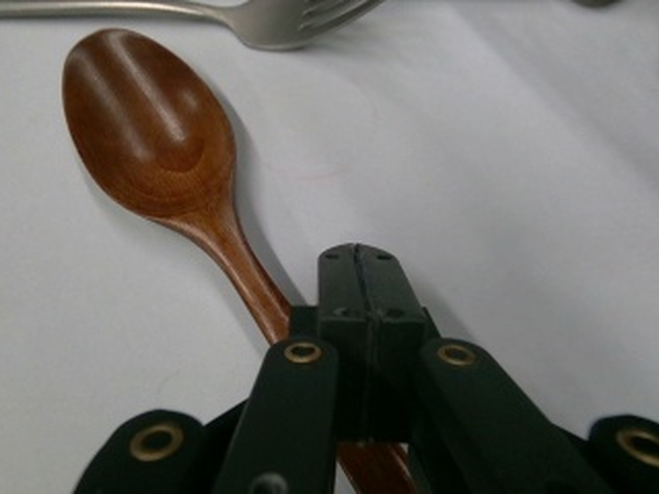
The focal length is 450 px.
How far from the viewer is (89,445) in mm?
108

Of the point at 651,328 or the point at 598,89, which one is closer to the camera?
the point at 651,328

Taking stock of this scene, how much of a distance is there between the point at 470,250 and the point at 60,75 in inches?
5.68

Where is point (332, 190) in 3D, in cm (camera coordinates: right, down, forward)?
(0.1, -1.6, 12.7)

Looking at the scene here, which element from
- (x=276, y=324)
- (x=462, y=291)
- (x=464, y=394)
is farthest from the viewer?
(x=462, y=291)

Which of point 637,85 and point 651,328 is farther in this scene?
point 637,85

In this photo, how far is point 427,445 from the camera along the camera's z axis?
6.6 centimetres

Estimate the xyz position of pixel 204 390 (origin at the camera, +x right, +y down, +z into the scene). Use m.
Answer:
(-0.031, 0.036, 0.111)

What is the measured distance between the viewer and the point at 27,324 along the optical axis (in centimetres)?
11.9

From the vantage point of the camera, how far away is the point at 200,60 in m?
0.14

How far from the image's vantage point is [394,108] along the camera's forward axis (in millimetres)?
134

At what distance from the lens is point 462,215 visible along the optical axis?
122mm

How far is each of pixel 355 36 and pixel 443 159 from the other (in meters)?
0.05

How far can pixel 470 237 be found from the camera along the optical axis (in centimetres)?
11.9

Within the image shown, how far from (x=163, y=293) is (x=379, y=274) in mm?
64

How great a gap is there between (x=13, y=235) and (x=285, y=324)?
9.5cm

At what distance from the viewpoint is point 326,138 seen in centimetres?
13.2

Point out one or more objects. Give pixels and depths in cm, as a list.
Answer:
- dark brown wooden spoon [155, 145]: 10.8 cm
